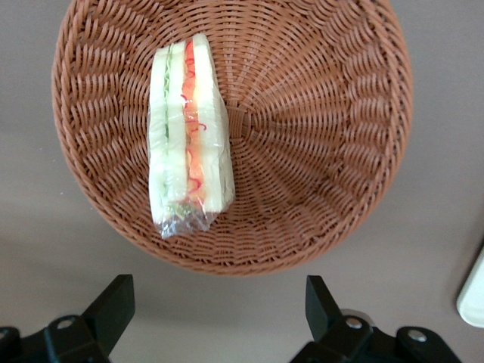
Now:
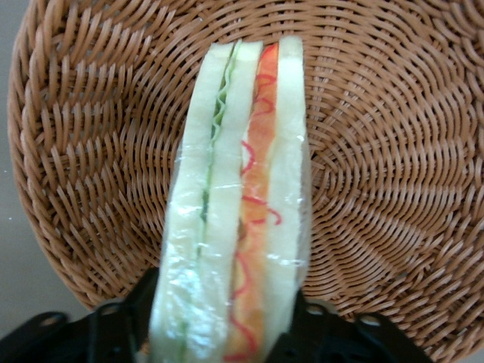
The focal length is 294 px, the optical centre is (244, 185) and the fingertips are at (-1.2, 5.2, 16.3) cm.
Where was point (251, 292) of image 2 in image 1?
[196, 162]
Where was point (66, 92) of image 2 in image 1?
[82, 94]
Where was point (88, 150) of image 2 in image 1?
[100, 129]
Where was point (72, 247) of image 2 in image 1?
[102, 191]
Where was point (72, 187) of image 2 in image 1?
[95, 153]
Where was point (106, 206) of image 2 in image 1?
[119, 166]
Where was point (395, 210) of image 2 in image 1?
[303, 131]
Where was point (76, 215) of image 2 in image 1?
[101, 171]
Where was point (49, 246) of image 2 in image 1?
[88, 190]
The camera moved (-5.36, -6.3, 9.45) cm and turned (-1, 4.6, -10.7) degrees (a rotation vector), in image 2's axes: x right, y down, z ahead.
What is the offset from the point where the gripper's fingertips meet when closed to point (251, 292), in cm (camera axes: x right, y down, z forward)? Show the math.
Match in image 1: (196, 162)
Lens distortion: small
Without the rotation = (196, 162) rotated by (1, -4.6, 10.7) degrees = (177, 146)
Disparity in y = 146 - 292 = -146 px
Pixels from centre = 146 - 185 = -39 px
Depth = (focal length × move down - pixels from centre × move ahead) / disparity = (294 × (-6.3) - (-39) × 9.45) / (-146) = (-1852.2 - (-368.55)) / (-146) = -1483.65 / (-146) = 10.2 cm
Right of the camera = (x - centre x) × depth / focal length = (251 - 244) × 10.2 / 294 = 0.2 cm
Down from the camera = (y - centre y) × depth / focal length = (292 - 185) × 10.2 / 294 = 3.7 cm
From the fingertips = (right, down, depth) - fingertips = (0.2, 3.7, 10.2) - (-1.2, 5.2, 16.3) = (1.4, -1.5, -6.1) cm
Would closing now pinch that exact spot? no
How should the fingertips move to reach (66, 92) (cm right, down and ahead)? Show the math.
Match in image 1: (82, 94)
Lens distortion: small
Without the rotation = (82, 94) rotated by (1, -4.6, 10.7) degrees = (70, 52)
Disparity in y = 52 - 92 = -40 px
Pixels from centre = 52 - 185 = -133 px
Depth = (focal length × move down - pixels from centre × move ahead) / disparity = (294 × (-6.3) - (-133) × 9.45) / (-40) = (-1852.2 - (-1256.85)) / (-40) = -595.35 / (-40) = 14.9 cm
Right of the camera = (x - centre x) × depth / focal length = (66 - 244) × 14.9 / 294 = -9.0 cm
Down from the camera = (y - centre y) × depth / focal length = (92 - 185) × 14.9 / 294 = -4.7 cm
From the fingertips = (right, down, depth) - fingertips = (-9.0, -4.7, 14.9) - (-1.2, 5.2, 16.3) = (-7.8, -9.9, -1.4) cm
Would closing now pinch that exact spot? no
